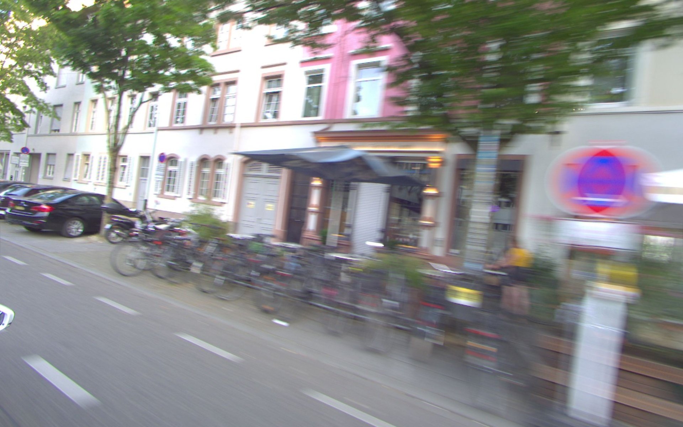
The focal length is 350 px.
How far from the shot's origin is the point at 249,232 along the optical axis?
14.4 meters

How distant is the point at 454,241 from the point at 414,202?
233 inches

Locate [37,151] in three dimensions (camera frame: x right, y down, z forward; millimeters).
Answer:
(-22246, -5020, 25587)

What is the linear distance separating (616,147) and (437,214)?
7.41 metres

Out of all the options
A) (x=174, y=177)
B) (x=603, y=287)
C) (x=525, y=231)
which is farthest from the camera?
(x=174, y=177)

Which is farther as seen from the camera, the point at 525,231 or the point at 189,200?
the point at 189,200

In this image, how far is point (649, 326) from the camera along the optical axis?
106 inches

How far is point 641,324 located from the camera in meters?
2.75

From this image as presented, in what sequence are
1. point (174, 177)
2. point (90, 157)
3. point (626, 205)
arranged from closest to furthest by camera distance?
point (626, 205), point (174, 177), point (90, 157)

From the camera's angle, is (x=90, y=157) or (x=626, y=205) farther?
(x=90, y=157)

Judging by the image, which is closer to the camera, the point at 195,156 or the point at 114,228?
the point at 114,228

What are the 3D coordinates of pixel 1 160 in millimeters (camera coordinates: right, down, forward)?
(-29760, -5263, 30556)

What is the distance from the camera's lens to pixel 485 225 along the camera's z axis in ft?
17.4

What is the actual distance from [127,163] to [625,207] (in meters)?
21.6

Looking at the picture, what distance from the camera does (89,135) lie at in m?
21.6

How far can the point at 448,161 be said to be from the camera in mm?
10180

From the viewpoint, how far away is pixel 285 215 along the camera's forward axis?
13.2 m

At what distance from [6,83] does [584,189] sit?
76.5ft

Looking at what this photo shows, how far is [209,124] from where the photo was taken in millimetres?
16124

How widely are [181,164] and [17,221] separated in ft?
22.9

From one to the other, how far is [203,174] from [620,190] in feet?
52.4

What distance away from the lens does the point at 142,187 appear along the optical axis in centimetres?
1861

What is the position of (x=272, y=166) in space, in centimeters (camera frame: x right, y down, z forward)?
(-150, -116, 747)
